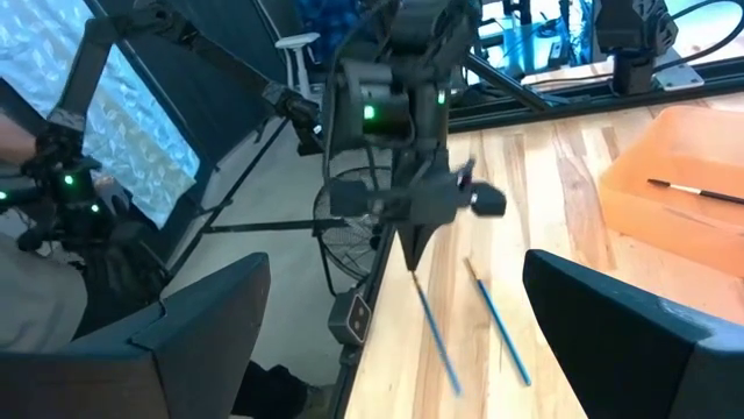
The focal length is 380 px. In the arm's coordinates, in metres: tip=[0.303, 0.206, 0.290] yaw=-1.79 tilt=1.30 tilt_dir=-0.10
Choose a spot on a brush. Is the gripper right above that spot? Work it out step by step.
Brush: pixel (435, 332)
Going straight down, the gripper lands: below the picture
Gap right in the picture ≈ -0.050 m
Gap up in the picture ≈ 0.180 m
Picture right, in the arm's axes = (cos(yaw), sin(yaw)) = (cos(-1.79), sin(-1.79)) = (-0.217, -0.976)
Picture up, in the arm's axes = (-sin(yaw), cos(yaw)) = (0.976, -0.217)
Move = gap right * picture right + gap up * picture up = -0.050 * (-0.217, -0.976) + 0.180 * (0.976, -0.217) = (0.187, 0.010) m
New position = tip + move = (0.303, 0.206) + (0.187, 0.010) = (0.490, 0.216) m
Length of the move = sqrt(0.187^2 + 0.010^2) = 0.187 m
Lined up (within 0.02 m)? 0.187 >= 0.02, so no
